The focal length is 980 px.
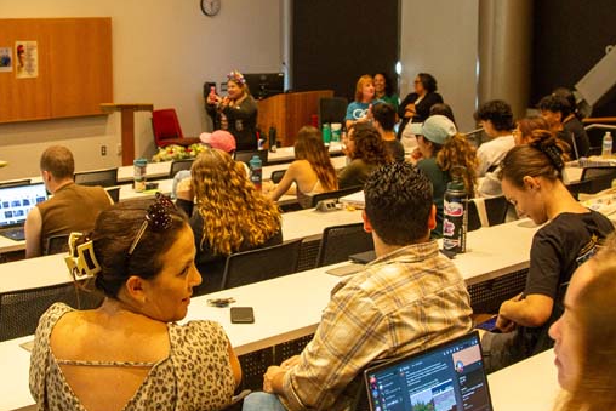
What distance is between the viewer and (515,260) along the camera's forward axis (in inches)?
166

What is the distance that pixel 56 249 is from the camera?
15.8 ft

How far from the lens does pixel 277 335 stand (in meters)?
3.22

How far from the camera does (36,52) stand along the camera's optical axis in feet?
36.3

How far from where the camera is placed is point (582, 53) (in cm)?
1139

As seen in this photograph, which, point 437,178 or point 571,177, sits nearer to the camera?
point 437,178

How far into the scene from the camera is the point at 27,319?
3.53 metres

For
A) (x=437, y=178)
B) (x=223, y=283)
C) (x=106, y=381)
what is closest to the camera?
(x=106, y=381)

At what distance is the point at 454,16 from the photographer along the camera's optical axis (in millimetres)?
11946

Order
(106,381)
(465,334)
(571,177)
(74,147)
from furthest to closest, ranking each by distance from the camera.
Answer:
(74,147) > (571,177) > (465,334) > (106,381)

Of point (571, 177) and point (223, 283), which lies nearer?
point (223, 283)

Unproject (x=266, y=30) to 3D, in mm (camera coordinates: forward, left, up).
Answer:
(13771, 599, 2483)

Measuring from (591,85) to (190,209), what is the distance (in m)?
6.87

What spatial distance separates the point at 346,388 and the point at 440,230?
229cm

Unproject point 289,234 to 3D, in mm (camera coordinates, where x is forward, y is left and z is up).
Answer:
(5014, 100, -147)

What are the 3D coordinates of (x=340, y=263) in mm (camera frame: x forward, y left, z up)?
(4423, -141, -260)

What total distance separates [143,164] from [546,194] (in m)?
3.91

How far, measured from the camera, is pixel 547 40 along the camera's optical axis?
1162cm

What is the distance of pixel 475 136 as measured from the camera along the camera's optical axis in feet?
30.6

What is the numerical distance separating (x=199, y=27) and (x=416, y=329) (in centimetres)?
1085

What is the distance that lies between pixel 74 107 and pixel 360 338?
31.7 ft

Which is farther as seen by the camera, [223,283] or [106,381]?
[223,283]

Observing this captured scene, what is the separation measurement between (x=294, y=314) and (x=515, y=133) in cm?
371
